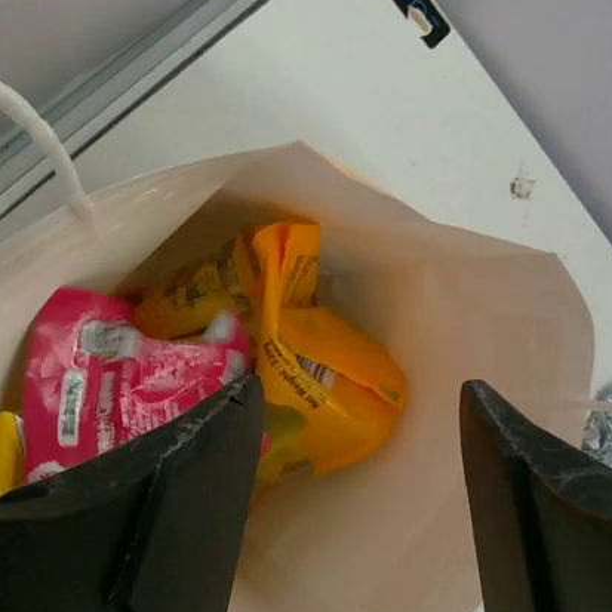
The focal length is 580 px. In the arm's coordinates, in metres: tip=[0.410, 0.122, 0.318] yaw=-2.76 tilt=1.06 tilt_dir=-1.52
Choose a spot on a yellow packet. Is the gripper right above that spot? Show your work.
Yellow packet: at (3, 455)
Spot straight below the gripper: (161, 381)
Offset right in the picture ≈ -0.082 m
Offset up in the picture ≈ -0.024 m
Picture right, in the arm's axes = (cos(yaw), sin(yaw)) = (cos(-2.76), sin(-2.76)) = (-0.928, -0.372)
Picture up, in the arm's axes = (-sin(yaw), cos(yaw)) = (0.372, -0.928)
Move = offset right × picture right + offset up × picture up = -0.082 × (-0.928, -0.372) + (-0.024) × (0.372, -0.928) = (0.067, 0.053) m
New position = tip + move = (0.410, 0.122) + (0.067, 0.053) = (0.477, 0.175) m
Length of the move = √(0.067² + 0.053²) = 0.085 m
Lined up (within 0.02 m)? 0.085 ≥ 0.02, so no
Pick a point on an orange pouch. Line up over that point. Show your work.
Orange pouch: at (308, 356)
Spot straight below the gripper: (161, 381)
Offset right in the picture ≈ 0.046 m
Offset up in the picture ≈ 0.014 m
Picture right, in the arm's axes = (cos(yaw), sin(yaw)) = (cos(-2.76), sin(-2.76)) = (-0.928, -0.372)
Picture up, in the arm's axes = (-sin(yaw), cos(yaw)) = (0.372, -0.928)
Move = offset right × picture right + offset up × picture up = 0.046 × (-0.928, -0.372) + 0.014 × (0.372, -0.928) = (-0.037, -0.030) m
New position = tip + move = (0.410, 0.122) + (-0.037, -0.030) = (0.373, 0.092) m
Length of the move = √((-0.037)² + (-0.030)²) = 0.048 m
Lined up before moving (within 0.02 m)? 0.048 ≥ 0.02, so no
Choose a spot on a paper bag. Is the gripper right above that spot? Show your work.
Paper bag: at (405, 557)
Spot straight below the gripper: (161, 381)
Offset right in the picture ≈ 0.066 m
Offset up in the picture ≈ -0.073 m
Picture right, in the arm's axes = (cos(yaw), sin(yaw)) = (cos(-2.76), sin(-2.76)) = (-0.928, -0.372)
Picture up, in the arm's axes = (-sin(yaw), cos(yaw)) = (0.372, -0.928)
Move = offset right × picture right + offset up × picture up = 0.066 × (-0.928, -0.372) + (-0.073) × (0.372, -0.928) = (-0.088, 0.043) m
New position = tip + move = (0.410, 0.122) + (-0.088, 0.043) = (0.322, 0.165) m
Length of the move = √((-0.088)² + 0.043²) = 0.098 m
Lined up (within 0.02 m)? 0.098 ≥ 0.02, so no
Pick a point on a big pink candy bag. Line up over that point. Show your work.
Big pink candy bag: at (102, 388)
Spot straight below the gripper: (161, 381)
Offset right in the picture ≈ -0.051 m
Offset up in the picture ≈ -0.002 m
Picture right, in the arm's axes = (cos(yaw), sin(yaw)) = (cos(-2.76), sin(-2.76)) = (-0.928, -0.372)
Picture up, in the arm's axes = (-sin(yaw), cos(yaw)) = (0.372, -0.928)
Move = offset right × picture right + offset up × picture up = -0.051 × (-0.928, -0.372) + (-0.002) × (0.372, -0.928) = (0.047, 0.021) m
New position = tip + move = (0.410, 0.122) + (0.047, 0.021) = (0.457, 0.143) m
Length of the move = √(0.047² + 0.021²) = 0.051 m
Lined up before moving (within 0.02 m)? 0.051 ≥ 0.02, so no
